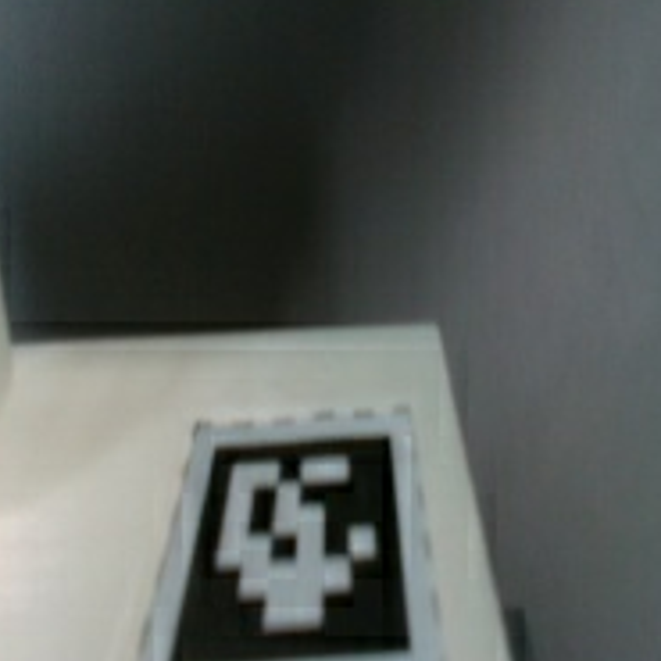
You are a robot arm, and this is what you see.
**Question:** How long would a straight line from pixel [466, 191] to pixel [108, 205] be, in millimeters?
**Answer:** 69

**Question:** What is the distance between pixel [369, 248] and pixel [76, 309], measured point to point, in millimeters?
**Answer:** 58

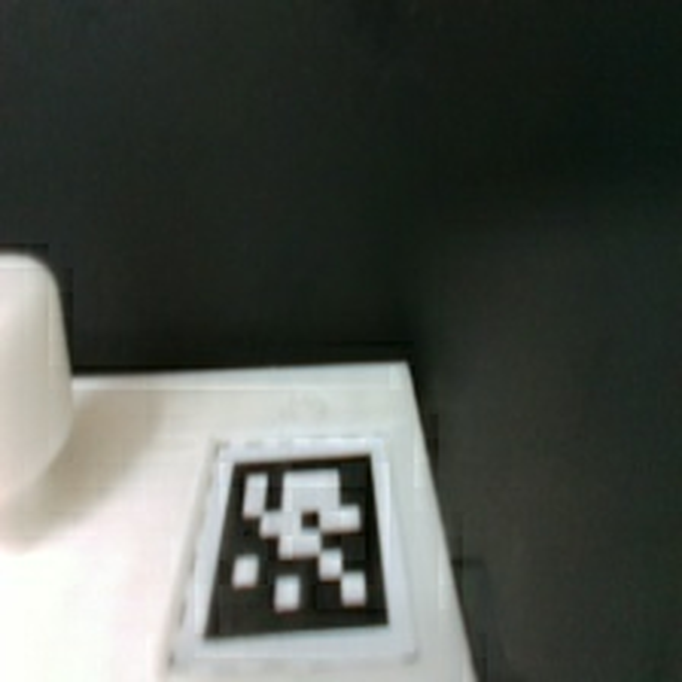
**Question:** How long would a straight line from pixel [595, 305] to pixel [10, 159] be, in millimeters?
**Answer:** 119

